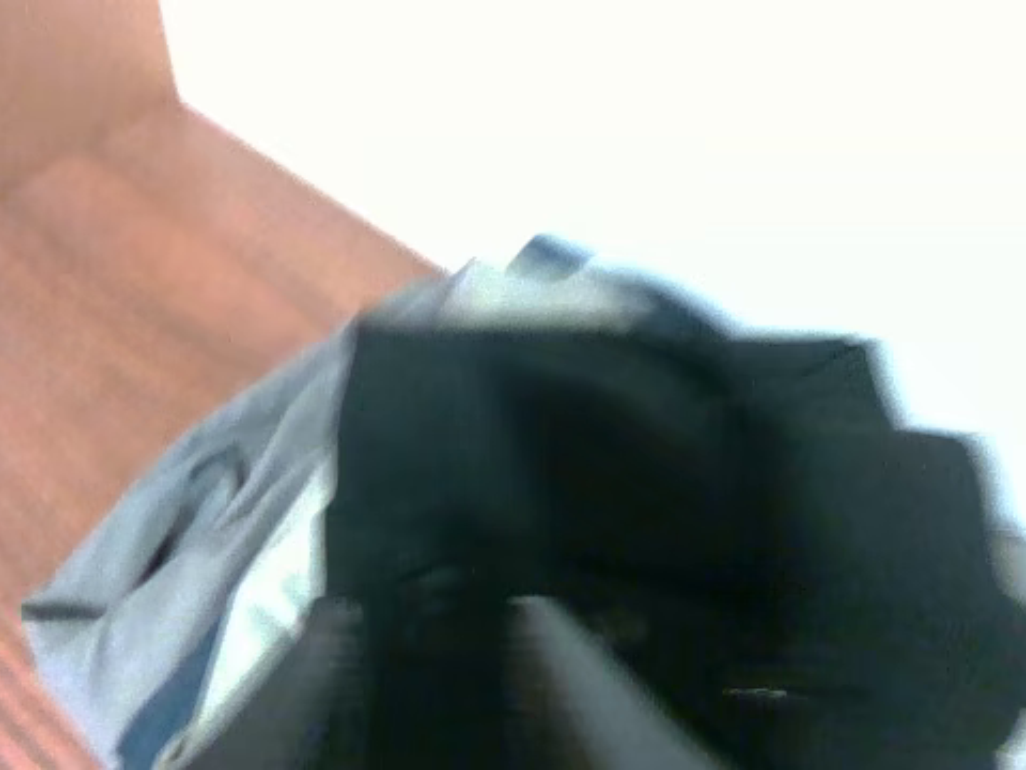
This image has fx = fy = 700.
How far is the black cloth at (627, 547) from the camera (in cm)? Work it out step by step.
True size ≈ 19.1 cm
Edges: (328, 547), (986, 547)
Size in pixels = 986 - 328 = 658 px
Distance from the camera = focal length · true size / size in pixels = 700 · 19.1 / 658 = 20.3 cm
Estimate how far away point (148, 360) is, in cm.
35.4
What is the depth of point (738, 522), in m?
0.21
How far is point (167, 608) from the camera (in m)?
0.25
